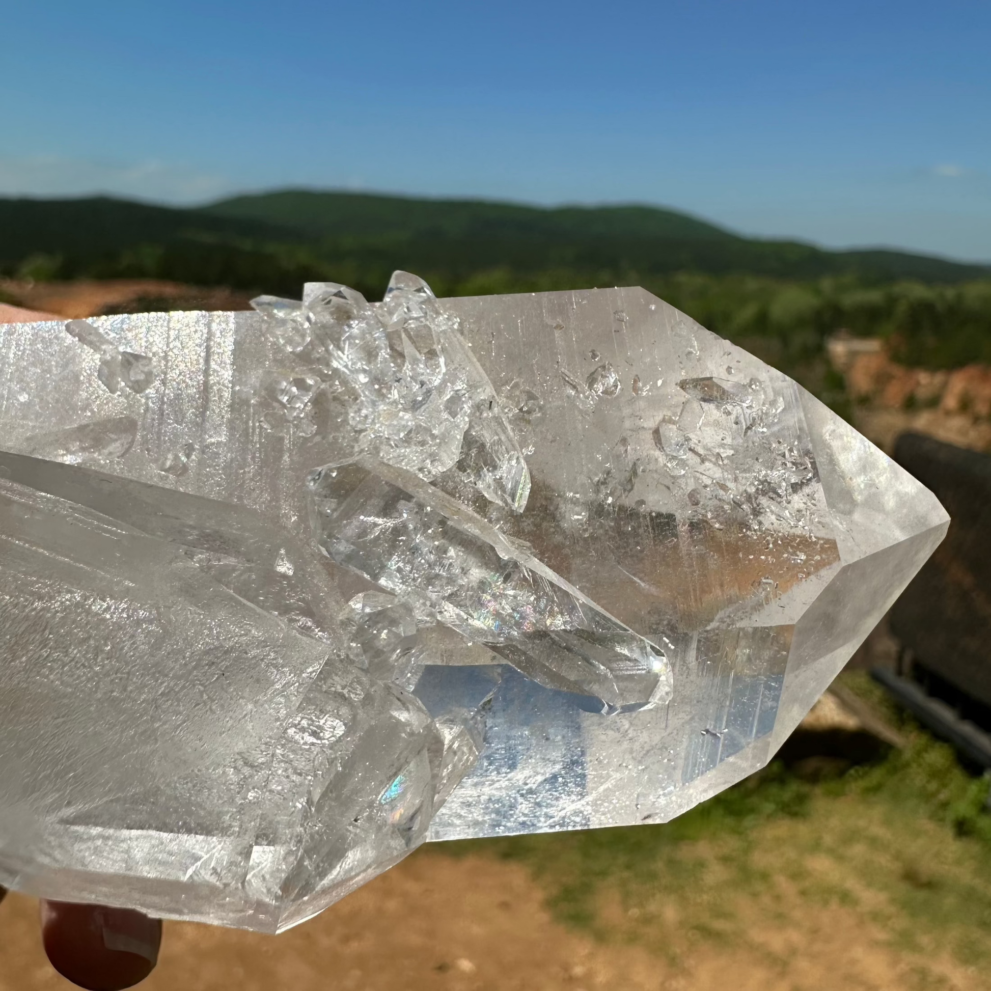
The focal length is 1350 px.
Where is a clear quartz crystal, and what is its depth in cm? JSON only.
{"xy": [482, 584], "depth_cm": 16.4}
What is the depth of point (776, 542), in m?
0.169
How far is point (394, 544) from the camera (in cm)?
16.3
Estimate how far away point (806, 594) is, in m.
0.167
